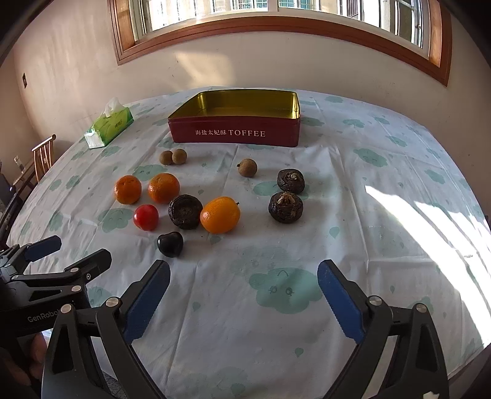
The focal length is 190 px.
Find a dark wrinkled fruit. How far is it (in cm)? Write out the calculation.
Location: (285, 208)
Opposite edges: (269, 205), (302, 210)
Span in pixels = √((302 - 269)² + (210 - 205)²) = 33 px
Real span ≈ 3.6 cm
Depth = focal length · real span / span in pixels = 190 · 3.6 / 33 = 20.7 cm
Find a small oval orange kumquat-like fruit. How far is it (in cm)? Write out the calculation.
Location: (220, 215)
Opposite edges: (201, 224), (238, 207)
Span in pixels = √((238 - 201)² + (224 - 207)²) = 41 px
Real span ≈ 4.0 cm
Depth = focal length · real span / span in pixels = 190 · 4.0 / 41 = 18.5 cm
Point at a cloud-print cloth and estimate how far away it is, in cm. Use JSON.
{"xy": [244, 322], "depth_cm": 13.9}
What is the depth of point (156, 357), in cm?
11.5
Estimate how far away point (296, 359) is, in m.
0.11
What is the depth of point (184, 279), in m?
0.17
